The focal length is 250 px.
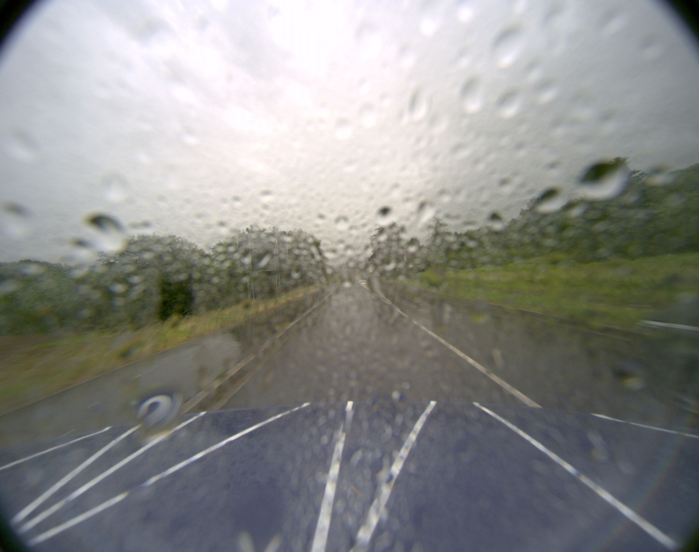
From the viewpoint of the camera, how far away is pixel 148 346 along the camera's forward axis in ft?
18.8

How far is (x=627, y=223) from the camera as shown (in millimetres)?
38967

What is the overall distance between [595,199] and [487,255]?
31.4m

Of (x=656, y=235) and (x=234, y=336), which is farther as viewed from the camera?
(x=656, y=235)

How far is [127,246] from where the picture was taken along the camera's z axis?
83.2 feet

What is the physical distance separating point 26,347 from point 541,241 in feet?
351

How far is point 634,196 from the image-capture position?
130ft

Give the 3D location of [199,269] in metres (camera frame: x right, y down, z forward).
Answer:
(-16.43, -0.95, 26.61)

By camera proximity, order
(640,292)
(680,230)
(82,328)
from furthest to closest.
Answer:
(680,230) > (82,328) > (640,292)

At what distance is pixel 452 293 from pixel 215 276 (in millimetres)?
23875

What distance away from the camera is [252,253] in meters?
17.6

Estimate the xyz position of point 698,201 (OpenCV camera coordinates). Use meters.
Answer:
(52.35, -11.62, 37.02)

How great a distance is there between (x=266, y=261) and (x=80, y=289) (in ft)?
67.2

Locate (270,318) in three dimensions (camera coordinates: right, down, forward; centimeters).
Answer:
(-313, 153, 949)

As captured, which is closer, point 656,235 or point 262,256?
point 262,256

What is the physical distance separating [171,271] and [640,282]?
36175mm

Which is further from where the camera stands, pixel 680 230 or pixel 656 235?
pixel 680 230

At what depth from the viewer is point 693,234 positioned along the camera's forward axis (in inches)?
1490

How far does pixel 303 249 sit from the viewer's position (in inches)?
2174

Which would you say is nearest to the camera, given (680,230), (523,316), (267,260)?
(523,316)

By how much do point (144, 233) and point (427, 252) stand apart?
7085 cm

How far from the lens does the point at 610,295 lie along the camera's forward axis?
9791 millimetres

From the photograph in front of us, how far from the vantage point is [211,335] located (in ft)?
22.8
